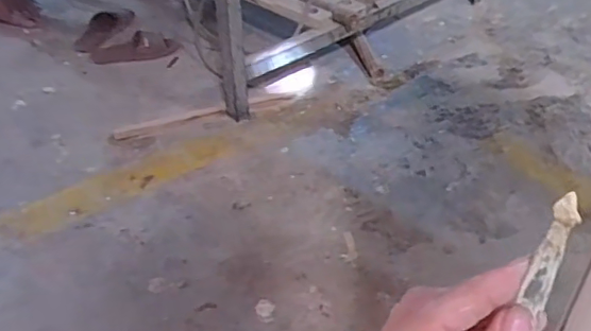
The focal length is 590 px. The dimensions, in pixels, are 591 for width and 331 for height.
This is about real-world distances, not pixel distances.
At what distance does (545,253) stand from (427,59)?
1493 millimetres

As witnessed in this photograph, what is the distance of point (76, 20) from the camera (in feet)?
5.812

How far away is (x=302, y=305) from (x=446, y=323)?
0.824 m

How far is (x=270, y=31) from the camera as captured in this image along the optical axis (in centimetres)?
181.5

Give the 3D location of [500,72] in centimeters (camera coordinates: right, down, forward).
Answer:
(55.4, -25.2, 160.8)

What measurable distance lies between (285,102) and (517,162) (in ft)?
1.862

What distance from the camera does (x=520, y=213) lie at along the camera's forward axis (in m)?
1.186

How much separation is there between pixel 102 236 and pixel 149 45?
67.1cm

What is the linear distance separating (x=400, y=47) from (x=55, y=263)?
109.3 centimetres

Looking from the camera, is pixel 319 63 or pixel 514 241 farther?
pixel 319 63

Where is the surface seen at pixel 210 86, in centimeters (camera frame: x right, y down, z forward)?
(-21.9, -20.5, 153.7)

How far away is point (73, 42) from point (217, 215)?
79.1cm

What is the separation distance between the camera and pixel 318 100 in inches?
59.03

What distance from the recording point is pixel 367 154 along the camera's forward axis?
1353 mm

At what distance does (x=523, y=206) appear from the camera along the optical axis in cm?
120.3

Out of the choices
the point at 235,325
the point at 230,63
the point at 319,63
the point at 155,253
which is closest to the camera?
the point at 235,325

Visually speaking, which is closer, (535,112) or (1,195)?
(1,195)

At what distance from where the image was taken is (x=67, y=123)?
1398mm

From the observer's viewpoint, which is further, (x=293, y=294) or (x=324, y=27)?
(x=324, y=27)

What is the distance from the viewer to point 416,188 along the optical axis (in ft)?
4.117

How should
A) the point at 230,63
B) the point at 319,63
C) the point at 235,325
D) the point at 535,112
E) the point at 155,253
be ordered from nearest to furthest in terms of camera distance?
the point at 235,325 → the point at 155,253 → the point at 230,63 → the point at 535,112 → the point at 319,63

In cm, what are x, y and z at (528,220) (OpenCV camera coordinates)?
(46.0, 10.8, 117.0)

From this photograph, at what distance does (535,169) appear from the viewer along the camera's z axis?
128.8cm
